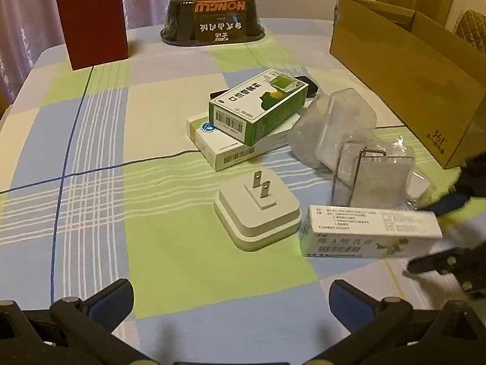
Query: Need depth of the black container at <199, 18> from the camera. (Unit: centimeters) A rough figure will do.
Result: roughly 46 centimeters
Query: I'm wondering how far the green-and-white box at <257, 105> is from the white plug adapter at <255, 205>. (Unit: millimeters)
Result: roughly 111 millimeters
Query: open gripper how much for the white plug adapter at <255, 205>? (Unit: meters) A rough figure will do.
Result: roughly 0.06 meters
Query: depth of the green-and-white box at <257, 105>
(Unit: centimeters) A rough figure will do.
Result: roughly 29 centimeters
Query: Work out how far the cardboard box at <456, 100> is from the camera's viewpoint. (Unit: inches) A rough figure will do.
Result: roughly 11 inches
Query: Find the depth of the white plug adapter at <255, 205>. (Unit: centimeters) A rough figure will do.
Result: roughly 24 centimeters
